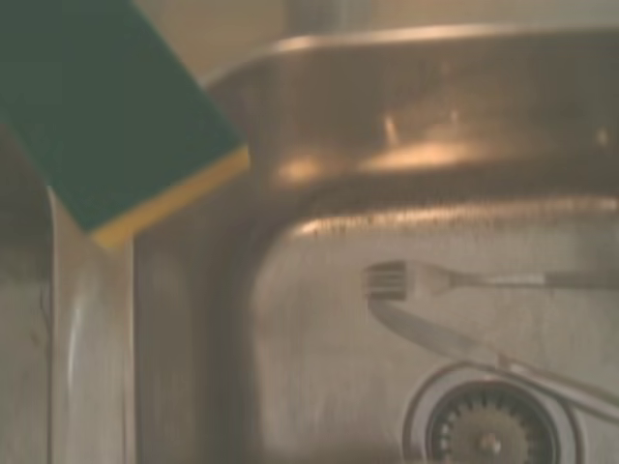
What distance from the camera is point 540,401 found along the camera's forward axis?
389 millimetres

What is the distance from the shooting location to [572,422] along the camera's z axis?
38.7 centimetres

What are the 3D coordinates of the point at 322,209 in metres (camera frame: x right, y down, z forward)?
(0.003, -0.018, 0.401)

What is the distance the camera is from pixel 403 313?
0.397 metres

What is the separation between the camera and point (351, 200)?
15.73 inches

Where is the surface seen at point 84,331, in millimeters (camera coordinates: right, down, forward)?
(-80, 33, 200)

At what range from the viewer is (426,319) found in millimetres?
398

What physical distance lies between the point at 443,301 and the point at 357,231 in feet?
0.251

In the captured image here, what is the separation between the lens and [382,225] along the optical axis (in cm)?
40.8

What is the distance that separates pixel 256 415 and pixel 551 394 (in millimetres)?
196

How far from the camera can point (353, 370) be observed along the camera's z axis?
387 millimetres

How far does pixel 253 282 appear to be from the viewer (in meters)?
0.394

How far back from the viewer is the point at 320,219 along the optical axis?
0.405 meters

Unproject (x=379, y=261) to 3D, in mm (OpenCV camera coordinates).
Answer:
(43, 18, 404)

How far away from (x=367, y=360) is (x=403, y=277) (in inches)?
2.43

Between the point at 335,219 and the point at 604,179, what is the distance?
19.0 centimetres

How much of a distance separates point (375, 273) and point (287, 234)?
6.7 cm

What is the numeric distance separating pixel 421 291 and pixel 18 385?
10.63 inches
